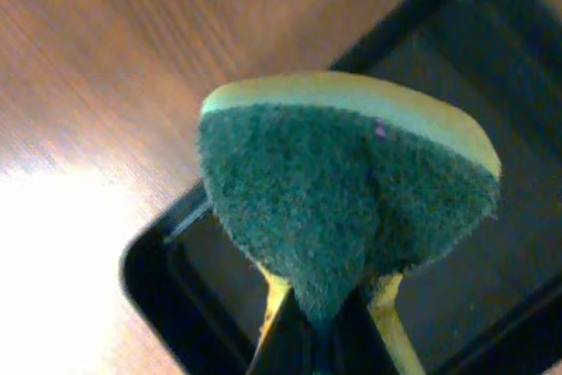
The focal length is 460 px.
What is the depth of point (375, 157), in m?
0.078
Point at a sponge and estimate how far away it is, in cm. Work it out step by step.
Location: (352, 168)
Edges: (203, 176), (445, 253)
Span in the image = √((445 − 203)² + (253 − 176)²) = 254 px
Physical span ≈ 4.7 cm
Depth = focal length × physical span ÷ span in the image = 460 × 4.7 ÷ 254 = 8.5 cm
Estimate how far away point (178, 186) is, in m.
0.295
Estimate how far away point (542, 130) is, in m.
0.264
